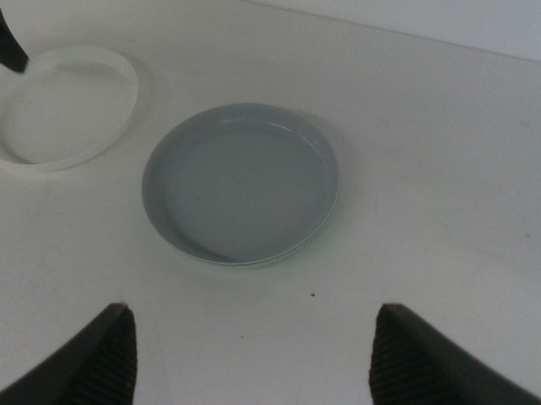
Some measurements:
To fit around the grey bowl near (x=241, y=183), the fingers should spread 18 centimeters.
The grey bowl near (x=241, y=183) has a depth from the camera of 49 centimeters.
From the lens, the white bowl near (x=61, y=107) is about 60 centimeters away.
